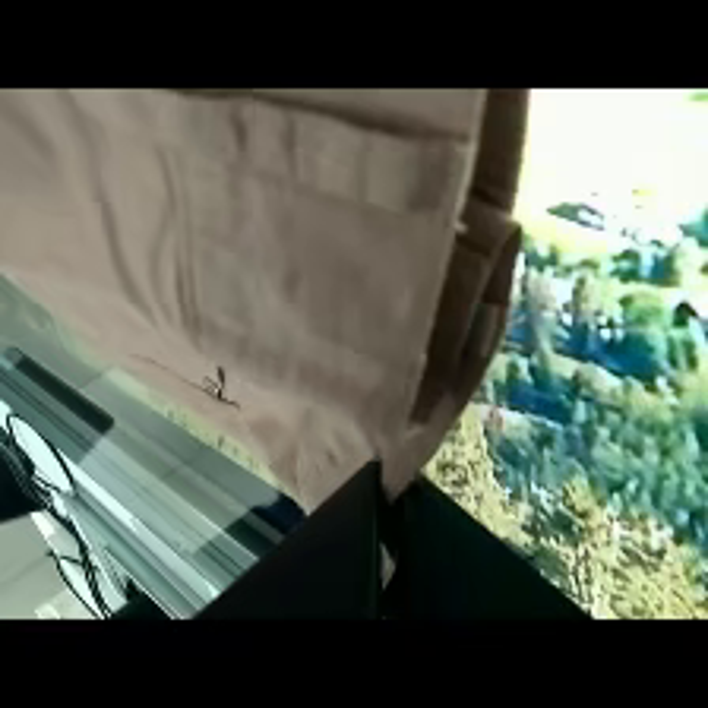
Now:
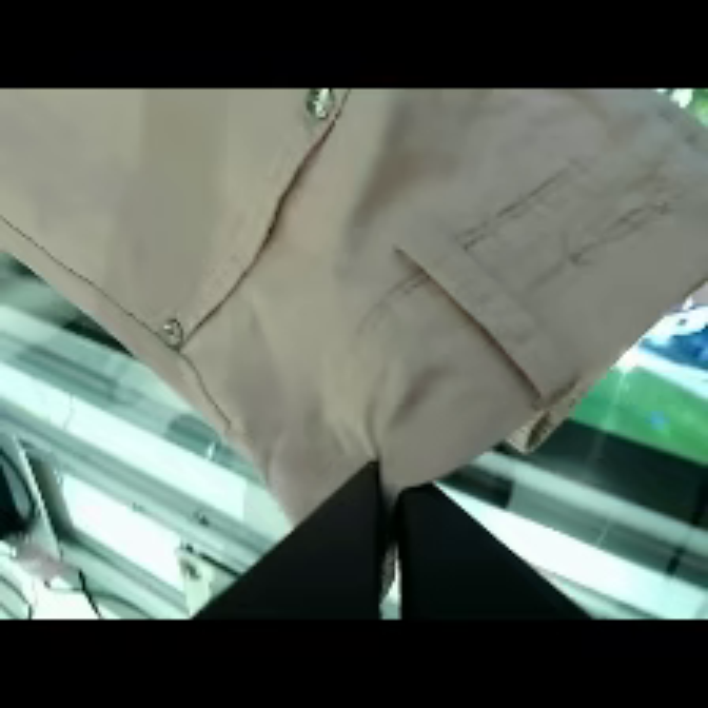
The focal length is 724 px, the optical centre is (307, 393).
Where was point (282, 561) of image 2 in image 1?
on the gripper
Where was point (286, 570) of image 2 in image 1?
on the gripper
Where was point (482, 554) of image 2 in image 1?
on the gripper
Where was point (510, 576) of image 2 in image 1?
on the gripper
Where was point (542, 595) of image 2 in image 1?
on the gripper
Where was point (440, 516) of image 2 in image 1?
on the gripper
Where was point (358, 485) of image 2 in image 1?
on the gripper
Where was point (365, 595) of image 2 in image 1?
on the gripper
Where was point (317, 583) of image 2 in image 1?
on the gripper
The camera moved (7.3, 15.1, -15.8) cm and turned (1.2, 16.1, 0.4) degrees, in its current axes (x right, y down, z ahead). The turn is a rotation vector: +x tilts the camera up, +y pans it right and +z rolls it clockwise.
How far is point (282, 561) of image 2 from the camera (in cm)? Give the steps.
Match in image 1: it moves with the camera, so can't triangulate
Estimated depth ≈ 11.5 cm
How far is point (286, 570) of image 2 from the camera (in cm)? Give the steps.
Match in image 1: it moves with the camera, so can't triangulate
Estimated depth ≈ 11.2 cm
